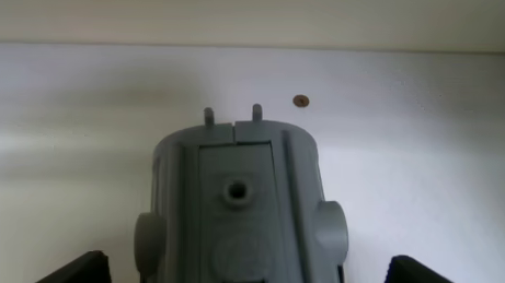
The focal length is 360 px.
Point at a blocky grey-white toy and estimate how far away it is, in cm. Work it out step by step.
Position in the image: (241, 238)
Edge pixels: (135, 242), (346, 232)
Span in the image = sqrt((346 - 135)^2 + (242 - 232)^2) = 211 px
Actual span ≈ 4.5 cm
Depth = focal length * actual span / span in the image = 360 * 4.5 / 211 = 7.7 cm
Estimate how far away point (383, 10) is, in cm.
16.6
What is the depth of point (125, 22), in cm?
18.3
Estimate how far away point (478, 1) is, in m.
0.158
